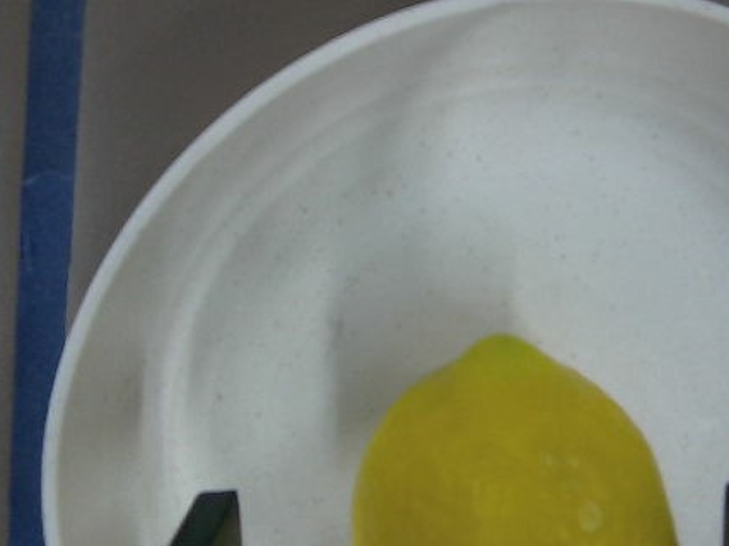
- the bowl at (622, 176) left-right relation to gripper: Right.
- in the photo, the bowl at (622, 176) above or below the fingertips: Above.
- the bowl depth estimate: 17.4cm.
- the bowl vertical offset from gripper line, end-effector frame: Up 6.5cm.
